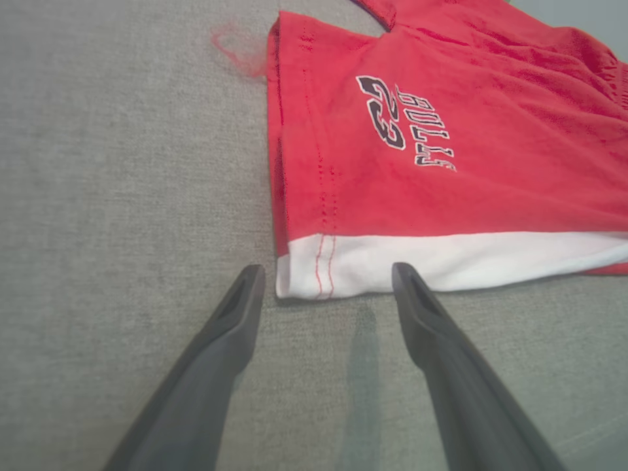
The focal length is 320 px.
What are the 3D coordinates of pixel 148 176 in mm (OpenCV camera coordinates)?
(-57, -20, 116)

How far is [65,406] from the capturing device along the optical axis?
0.280ft

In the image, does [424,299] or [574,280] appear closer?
[424,299]

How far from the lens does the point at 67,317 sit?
0.092 m

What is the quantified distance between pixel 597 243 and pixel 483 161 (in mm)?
79

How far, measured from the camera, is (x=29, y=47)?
128 mm

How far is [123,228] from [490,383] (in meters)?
0.109

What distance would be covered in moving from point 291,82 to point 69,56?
0.091 metres

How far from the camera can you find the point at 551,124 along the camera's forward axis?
0.203m

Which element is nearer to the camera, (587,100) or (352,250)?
(352,250)

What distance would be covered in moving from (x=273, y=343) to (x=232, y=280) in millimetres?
24

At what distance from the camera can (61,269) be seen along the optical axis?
9.6cm

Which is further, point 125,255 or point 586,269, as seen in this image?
point 586,269

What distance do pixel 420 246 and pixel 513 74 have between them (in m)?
0.183

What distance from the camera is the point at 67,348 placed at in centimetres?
9.0

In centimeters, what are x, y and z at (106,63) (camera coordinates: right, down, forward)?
(-8.6, -7.1, 13.5)

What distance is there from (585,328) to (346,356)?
0.430ft

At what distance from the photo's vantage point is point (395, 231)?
0.128 metres

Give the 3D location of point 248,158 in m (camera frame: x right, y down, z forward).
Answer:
(-0.026, -0.031, 0.131)

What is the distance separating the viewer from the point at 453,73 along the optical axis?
0.652 feet

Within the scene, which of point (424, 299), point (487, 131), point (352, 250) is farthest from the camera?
point (487, 131)

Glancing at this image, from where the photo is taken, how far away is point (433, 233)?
5.29 inches

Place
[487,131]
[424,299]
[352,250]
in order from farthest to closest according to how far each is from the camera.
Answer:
[487,131]
[352,250]
[424,299]
